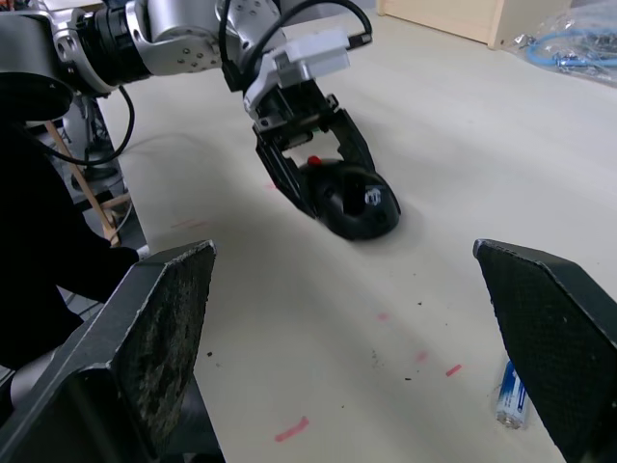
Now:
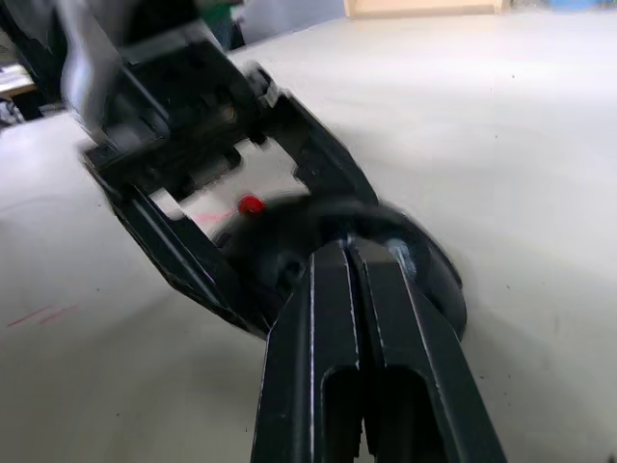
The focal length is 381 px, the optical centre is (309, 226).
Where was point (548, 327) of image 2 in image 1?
[419, 265]
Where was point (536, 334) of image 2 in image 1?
[413, 267]
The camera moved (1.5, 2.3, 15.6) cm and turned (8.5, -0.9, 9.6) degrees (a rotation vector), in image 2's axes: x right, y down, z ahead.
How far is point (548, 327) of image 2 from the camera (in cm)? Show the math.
In image 1: (419, 265)
Lens distortion: small
Without the rotation = (419, 265) rotated by (-8.5, 0.9, -9.6) degrees = (438, 303)
Disparity in x = 438 - 548 = -110 px
Pixels from centre = 438 - 309 = 129 px
Depth = (focal length * move right - pixels from centre * move ahead) / disparity = (381 * 1.5 - 129 * 15.6) / (-110) = (571.5 - 2012.4) / (-110) = -1440.9 / (-110) = 13.1 cm
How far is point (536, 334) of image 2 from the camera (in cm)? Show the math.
In image 1: (413, 267)
Lens distortion: small
Without the rotation = (413, 267) rotated by (-8.5, 0.9, -9.6) degrees = (432, 306)
Disparity in x = 432 - 536 = -104 px
Pixels from centre = 432 - 309 = 123 px
Depth = (focal length * move right - pixels from centre * move ahead) / disparity = (381 * 1.5 - 123 * 15.6) / (-104) = (571.5 - 1918.8) / (-104) = -1347.3 / (-104) = 13.0 cm
